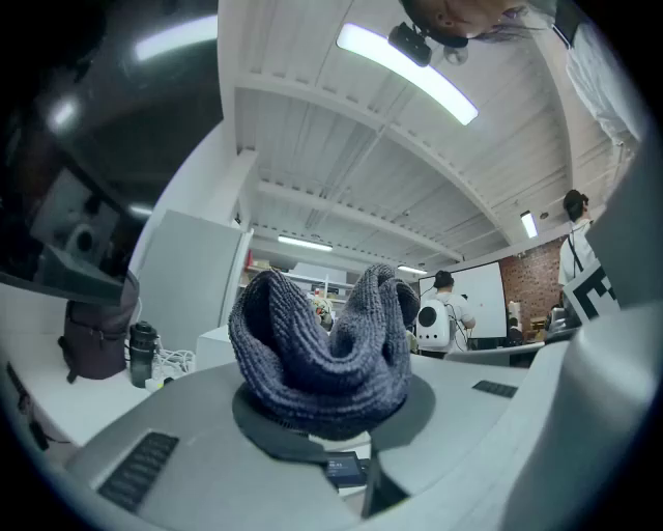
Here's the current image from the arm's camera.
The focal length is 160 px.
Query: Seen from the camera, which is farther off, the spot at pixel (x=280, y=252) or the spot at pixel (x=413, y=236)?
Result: The spot at pixel (x=280, y=252)
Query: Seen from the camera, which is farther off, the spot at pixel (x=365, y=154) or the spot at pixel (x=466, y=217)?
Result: The spot at pixel (x=466, y=217)
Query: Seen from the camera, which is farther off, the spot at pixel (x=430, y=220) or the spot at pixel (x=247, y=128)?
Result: The spot at pixel (x=430, y=220)
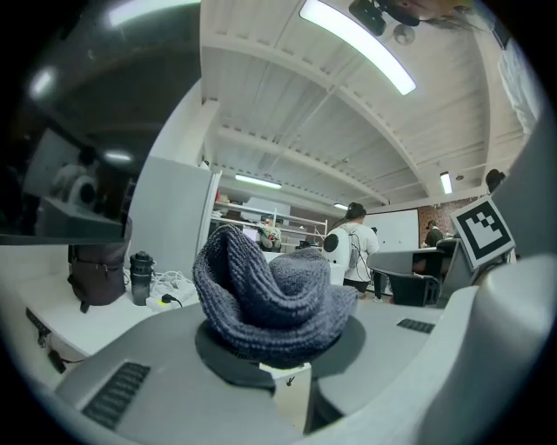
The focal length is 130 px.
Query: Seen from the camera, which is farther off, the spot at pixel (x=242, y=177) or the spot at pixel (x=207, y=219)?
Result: The spot at pixel (x=242, y=177)
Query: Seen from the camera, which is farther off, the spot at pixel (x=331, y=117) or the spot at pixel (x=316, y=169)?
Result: The spot at pixel (x=316, y=169)
